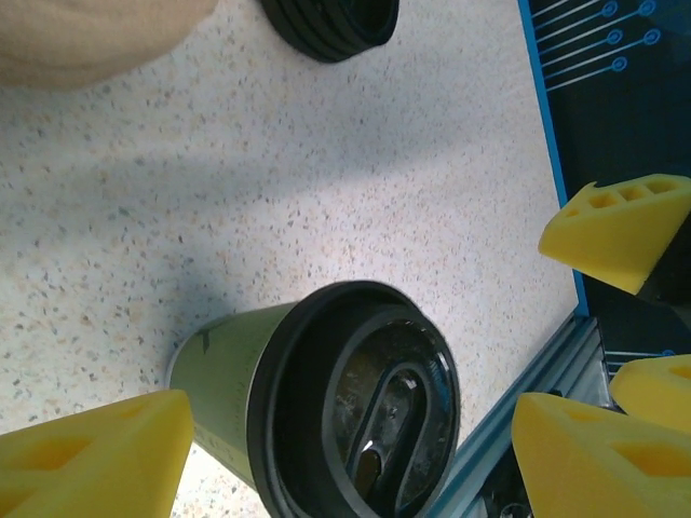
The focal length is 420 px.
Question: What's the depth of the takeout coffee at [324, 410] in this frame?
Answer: 113 millimetres

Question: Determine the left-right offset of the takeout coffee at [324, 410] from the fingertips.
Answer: left: 7 millimetres

